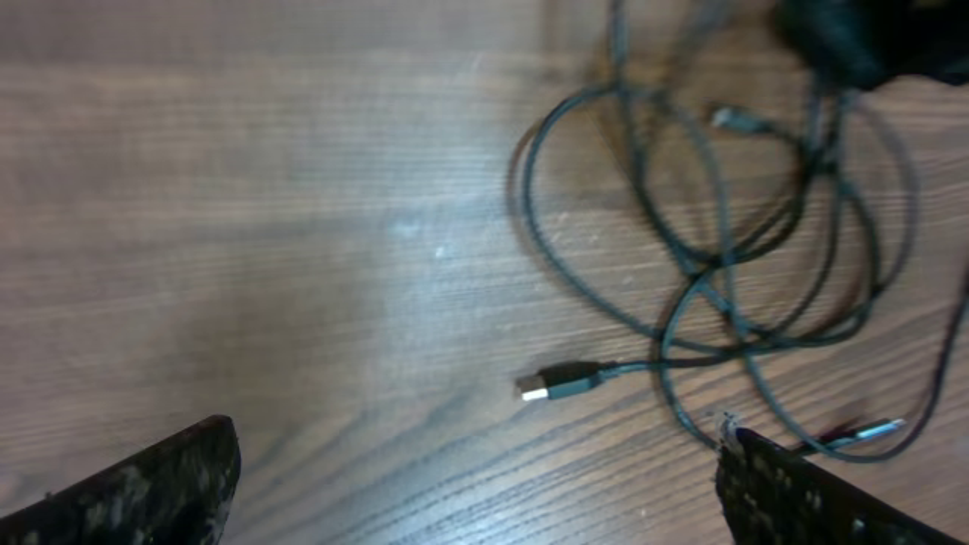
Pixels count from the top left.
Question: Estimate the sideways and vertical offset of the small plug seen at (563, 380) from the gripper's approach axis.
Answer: 40 millimetres right; 86 millimetres down.

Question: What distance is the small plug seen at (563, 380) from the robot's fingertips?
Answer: 160 millimetres.

